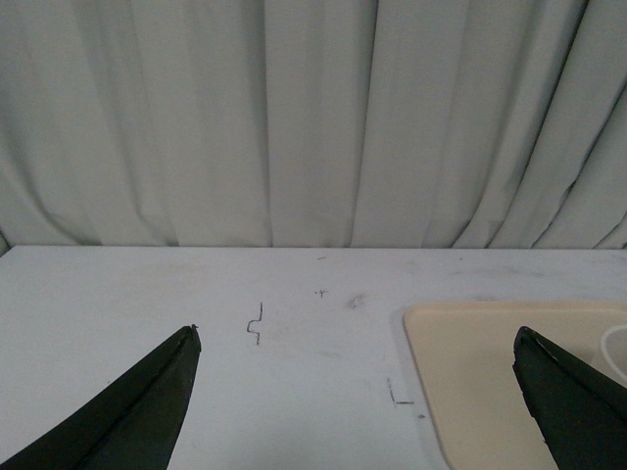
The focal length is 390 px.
Operator: Say how far the spot at (182, 318) is from the spot at (342, 104). I need it in mm. A rough figure will do. Leave out the unit.
Robot: 318
Operator: Compared to the spot at (483, 115), how much farther from the lens is the spot at (579, 208) in mm? A rough figure will do. Leave out the unit.
Robot: 75
Operator: Need depth of the spot at (294, 105) from the camera. I need it in mm. A rough figure will do. Leave out the unit.
Robot: 459
Operator: How far off is the spot at (182, 318) from whoever took this picture in mm? A rough figure will do. Leave out the unit.
Robot: 467
Operator: How far into the scene is the spot at (342, 104), counting from the camera in mm? A rough figure will do. Leave out the unit.
Robot: 462
Operator: Less than 1000 millimetres from the camera: is that where the spot at (272, 177) is? Return a boolean.
Robot: true
